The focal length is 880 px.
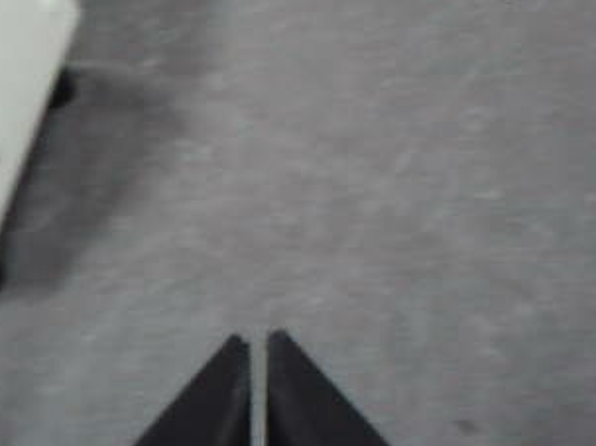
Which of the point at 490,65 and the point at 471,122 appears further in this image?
the point at 490,65

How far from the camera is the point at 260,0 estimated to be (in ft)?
1.60

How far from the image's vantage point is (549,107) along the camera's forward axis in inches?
13.82

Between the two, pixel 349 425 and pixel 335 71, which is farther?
pixel 335 71

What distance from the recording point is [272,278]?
0.31m

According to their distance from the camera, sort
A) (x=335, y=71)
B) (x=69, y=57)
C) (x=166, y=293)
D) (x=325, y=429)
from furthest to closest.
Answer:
(x=69, y=57), (x=335, y=71), (x=166, y=293), (x=325, y=429)

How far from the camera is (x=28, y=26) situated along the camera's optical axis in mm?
378

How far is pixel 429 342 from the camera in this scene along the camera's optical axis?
0.28 meters

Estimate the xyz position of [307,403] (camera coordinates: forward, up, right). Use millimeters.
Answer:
(100, -20, 1)

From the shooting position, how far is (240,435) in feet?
0.34

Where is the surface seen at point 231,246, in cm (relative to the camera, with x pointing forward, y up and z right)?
(33.0, -0.9, -2.5)

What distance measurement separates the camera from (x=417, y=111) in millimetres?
370

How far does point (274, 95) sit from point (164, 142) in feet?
0.18

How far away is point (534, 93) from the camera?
36.0 cm

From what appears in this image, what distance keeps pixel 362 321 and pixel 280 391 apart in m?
0.19

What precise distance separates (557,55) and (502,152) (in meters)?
0.07

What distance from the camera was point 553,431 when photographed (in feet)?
0.80

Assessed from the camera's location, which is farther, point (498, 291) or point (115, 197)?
point (115, 197)

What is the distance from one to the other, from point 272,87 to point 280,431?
1.061 ft

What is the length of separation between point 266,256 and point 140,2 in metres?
0.26

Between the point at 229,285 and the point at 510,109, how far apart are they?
5.34 inches

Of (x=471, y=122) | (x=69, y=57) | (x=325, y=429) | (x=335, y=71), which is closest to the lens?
(x=325, y=429)

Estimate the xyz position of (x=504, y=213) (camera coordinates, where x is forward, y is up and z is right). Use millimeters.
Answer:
(311, 4, 71)
